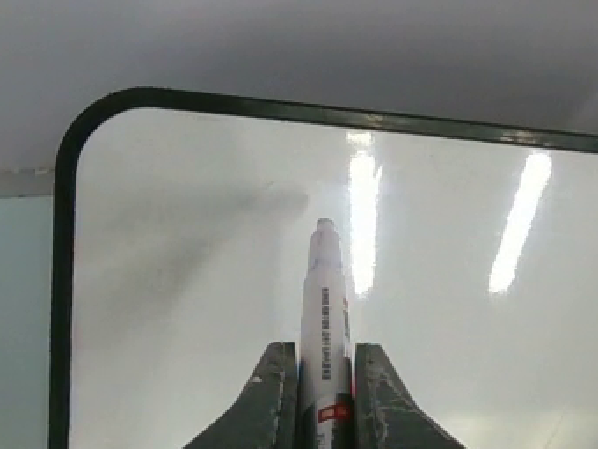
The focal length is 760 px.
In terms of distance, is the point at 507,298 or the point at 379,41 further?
the point at 379,41

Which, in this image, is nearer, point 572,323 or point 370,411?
point 370,411

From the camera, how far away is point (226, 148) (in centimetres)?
22.6

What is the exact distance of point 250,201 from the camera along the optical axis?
228 millimetres

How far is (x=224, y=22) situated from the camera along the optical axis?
0.43 m

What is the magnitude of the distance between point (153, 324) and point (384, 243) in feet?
0.24

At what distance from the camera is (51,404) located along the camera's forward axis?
234 mm

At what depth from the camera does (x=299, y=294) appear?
23.4 cm

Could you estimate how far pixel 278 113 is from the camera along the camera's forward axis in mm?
225

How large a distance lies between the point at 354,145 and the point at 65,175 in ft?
0.28

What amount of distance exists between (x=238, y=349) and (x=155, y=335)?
0.03 meters

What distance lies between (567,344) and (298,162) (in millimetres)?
105

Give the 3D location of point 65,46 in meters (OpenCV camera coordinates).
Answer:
(-0.126, -0.096, 0.425)

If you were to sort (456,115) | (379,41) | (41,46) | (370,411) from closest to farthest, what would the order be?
1. (370,411)
2. (41,46)
3. (379,41)
4. (456,115)

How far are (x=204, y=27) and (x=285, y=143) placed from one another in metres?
0.23

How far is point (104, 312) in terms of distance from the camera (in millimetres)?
231

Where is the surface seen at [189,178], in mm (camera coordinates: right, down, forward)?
(-32, -13, 226)

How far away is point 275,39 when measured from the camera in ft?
1.48

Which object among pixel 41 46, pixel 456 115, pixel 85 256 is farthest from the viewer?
pixel 456 115

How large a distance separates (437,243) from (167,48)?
0.26 metres

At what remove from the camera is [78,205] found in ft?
0.74

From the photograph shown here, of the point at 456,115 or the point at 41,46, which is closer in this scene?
the point at 41,46

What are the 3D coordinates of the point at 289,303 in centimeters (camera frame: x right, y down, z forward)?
(-0.3, 2.5, 23.4)
